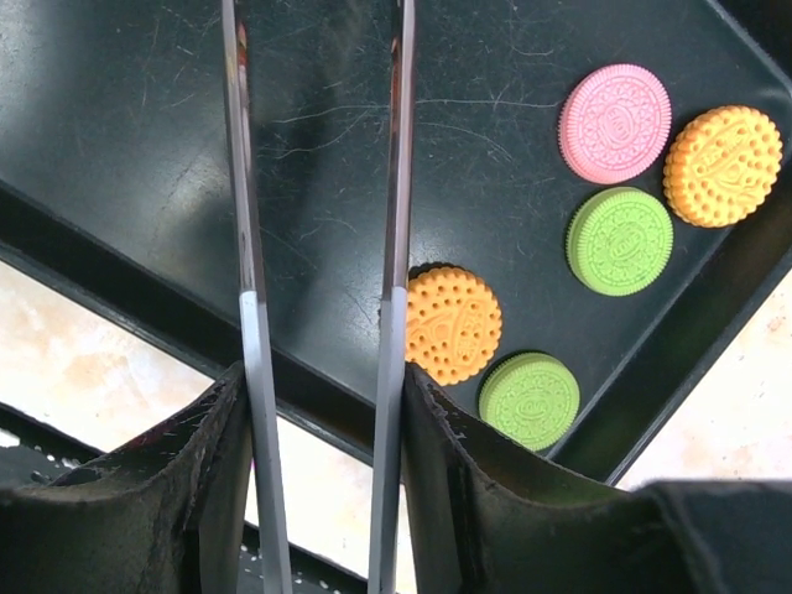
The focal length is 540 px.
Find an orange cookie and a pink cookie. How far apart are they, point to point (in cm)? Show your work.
Orange cookie: pixel (451, 303), depth ≈ 21.2 cm
Pink cookie: pixel (615, 123), depth ≈ 20.8 cm
Difference across the image ≈ 9.6 cm
Depth difference = 21.2 - 20.8 = 0.4 cm
Straight-line distance = √(difference across the image² + depth difference²) = √(9.6² + 0.4²) = 9.6 cm
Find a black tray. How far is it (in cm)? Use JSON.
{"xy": [21, 111], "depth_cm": 18.2}
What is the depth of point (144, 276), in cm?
20.0
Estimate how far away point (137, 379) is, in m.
0.213
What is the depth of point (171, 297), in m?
0.202
